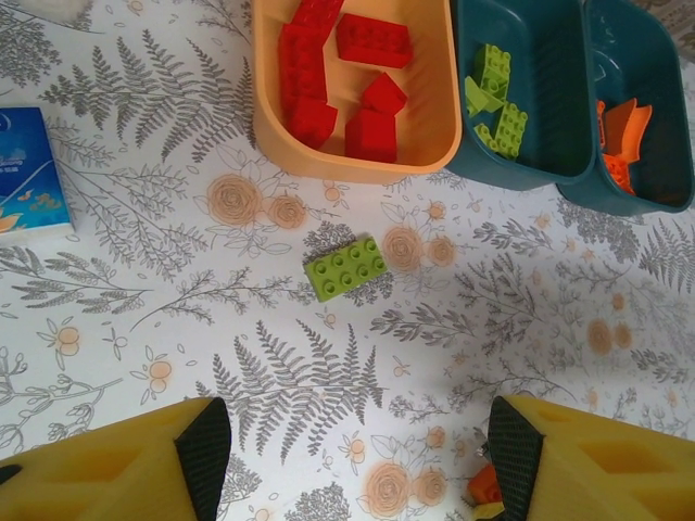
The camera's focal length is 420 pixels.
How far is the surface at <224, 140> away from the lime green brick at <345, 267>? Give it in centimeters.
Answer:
I'd say 13.4 cm.
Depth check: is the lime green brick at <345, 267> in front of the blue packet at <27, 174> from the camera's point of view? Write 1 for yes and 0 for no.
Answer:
0
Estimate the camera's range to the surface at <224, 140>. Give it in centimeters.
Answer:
About 32.0 cm.
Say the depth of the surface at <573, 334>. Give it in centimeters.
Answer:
Approximately 44.3 cm.
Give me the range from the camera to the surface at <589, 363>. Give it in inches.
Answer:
The surface at <589, 363> sits about 17.5 in away.
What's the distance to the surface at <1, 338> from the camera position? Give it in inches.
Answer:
Its depth is about 9.6 in.
